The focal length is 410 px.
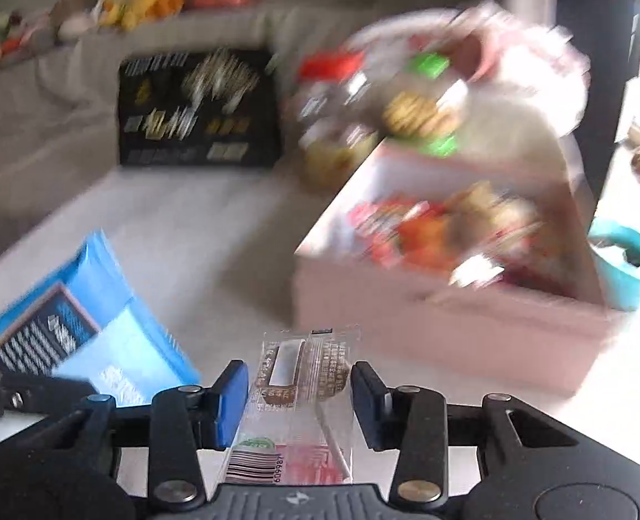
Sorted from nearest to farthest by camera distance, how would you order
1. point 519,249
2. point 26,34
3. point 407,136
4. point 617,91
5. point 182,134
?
point 519,249
point 407,136
point 182,134
point 617,91
point 26,34

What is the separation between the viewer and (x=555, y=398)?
0.224 metres

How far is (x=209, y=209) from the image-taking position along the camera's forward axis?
0.438m

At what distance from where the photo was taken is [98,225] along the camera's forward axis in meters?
0.421

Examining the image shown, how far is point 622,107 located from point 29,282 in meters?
1.276

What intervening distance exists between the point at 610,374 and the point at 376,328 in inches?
7.10

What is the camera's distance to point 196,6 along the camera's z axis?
1.083m

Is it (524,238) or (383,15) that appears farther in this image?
(383,15)

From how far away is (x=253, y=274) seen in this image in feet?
1.126

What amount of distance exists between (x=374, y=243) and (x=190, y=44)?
3.554 feet

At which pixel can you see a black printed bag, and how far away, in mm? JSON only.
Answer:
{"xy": [199, 109], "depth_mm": 499}

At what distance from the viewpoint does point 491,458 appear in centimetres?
7.0

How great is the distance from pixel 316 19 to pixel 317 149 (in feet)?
2.408

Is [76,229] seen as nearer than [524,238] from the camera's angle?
No

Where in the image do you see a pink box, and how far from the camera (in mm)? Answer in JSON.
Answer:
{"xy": [448, 331], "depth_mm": 229}

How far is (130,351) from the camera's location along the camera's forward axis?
180 millimetres

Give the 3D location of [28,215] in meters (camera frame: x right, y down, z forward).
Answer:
(-0.591, -0.096, 0.687)

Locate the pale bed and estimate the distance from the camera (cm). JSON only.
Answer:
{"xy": [193, 237], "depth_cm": 39.4}

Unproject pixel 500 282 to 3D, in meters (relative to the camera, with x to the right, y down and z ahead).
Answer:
(0.135, 0.016, 0.287)

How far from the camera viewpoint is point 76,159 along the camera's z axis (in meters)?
0.803

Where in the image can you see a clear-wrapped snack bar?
(304, 380)
